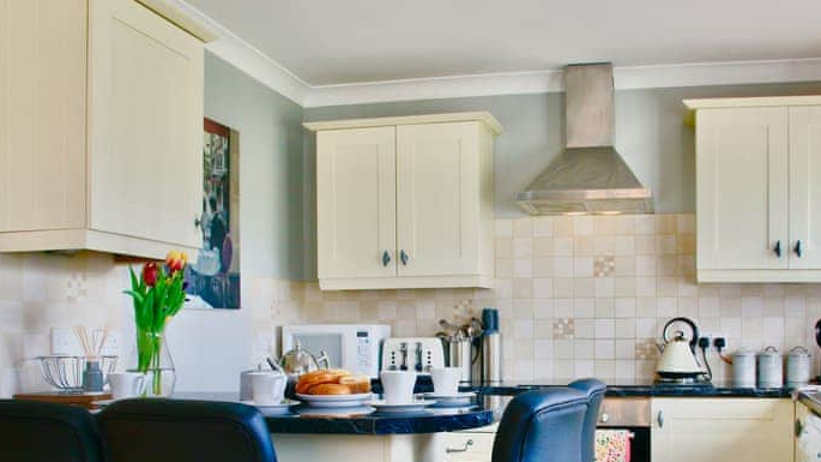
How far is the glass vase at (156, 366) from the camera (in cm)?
299.4
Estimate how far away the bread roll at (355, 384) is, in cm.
258.4
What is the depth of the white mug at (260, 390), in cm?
253.1
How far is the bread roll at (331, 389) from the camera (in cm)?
251.8
